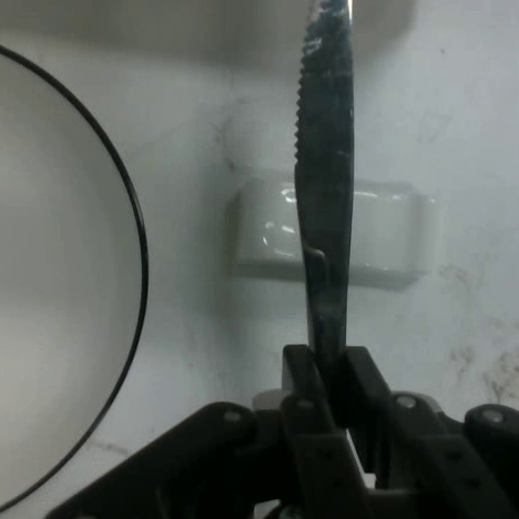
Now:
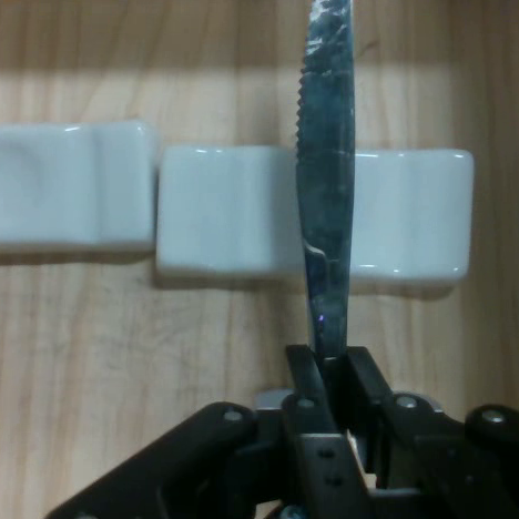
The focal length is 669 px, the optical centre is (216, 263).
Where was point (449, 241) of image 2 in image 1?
out of view
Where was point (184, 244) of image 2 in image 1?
out of view
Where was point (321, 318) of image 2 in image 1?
moved
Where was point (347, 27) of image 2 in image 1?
moved
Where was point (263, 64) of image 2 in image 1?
out of view
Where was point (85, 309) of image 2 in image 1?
out of view
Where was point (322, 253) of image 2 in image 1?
moved
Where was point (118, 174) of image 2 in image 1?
out of view
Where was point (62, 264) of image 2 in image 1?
out of view
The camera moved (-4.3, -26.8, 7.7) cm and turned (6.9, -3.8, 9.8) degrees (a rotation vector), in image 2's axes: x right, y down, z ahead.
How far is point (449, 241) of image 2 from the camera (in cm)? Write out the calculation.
Same point in image 1: out of view, so can't triangulate
Estimated depth ≈ 23.0 cm
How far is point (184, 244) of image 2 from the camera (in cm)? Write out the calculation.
Same point in image 1: out of view, so can't triangulate
Estimated depth ≈ 23.3 cm
